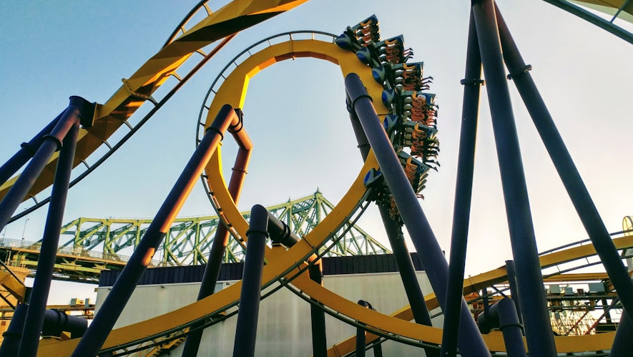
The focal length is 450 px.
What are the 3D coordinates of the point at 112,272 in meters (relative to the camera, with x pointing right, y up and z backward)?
(-11.20, -5.19, -24.52)

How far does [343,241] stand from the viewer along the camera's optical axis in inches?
2120

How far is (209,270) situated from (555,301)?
15942mm

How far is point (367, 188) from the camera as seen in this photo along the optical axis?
9038 millimetres

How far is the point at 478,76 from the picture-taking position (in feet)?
18.7

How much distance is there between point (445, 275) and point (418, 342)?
190 inches

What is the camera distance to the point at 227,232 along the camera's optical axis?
37.3 feet

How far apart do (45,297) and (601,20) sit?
788 centimetres

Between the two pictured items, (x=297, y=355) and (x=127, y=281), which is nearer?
(x=127, y=281)

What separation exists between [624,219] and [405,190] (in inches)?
670

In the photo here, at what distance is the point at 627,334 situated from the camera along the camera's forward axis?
4.29m

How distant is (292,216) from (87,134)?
170ft

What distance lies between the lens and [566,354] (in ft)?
34.0

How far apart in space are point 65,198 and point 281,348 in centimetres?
1474

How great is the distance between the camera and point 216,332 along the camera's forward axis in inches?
830

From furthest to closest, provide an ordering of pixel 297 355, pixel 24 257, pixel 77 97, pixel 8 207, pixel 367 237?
1. pixel 367 237
2. pixel 24 257
3. pixel 297 355
4. pixel 77 97
5. pixel 8 207

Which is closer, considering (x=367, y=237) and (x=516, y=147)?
(x=516, y=147)

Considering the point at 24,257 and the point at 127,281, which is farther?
the point at 24,257

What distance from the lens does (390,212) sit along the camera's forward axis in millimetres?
10289

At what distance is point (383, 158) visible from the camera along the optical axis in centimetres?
678

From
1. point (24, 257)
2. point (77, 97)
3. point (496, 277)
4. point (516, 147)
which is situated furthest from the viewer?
point (24, 257)

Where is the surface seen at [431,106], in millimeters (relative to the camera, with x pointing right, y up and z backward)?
(2606, 1638, -10343)

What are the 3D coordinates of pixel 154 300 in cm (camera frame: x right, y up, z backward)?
(-826, -625, -2289)
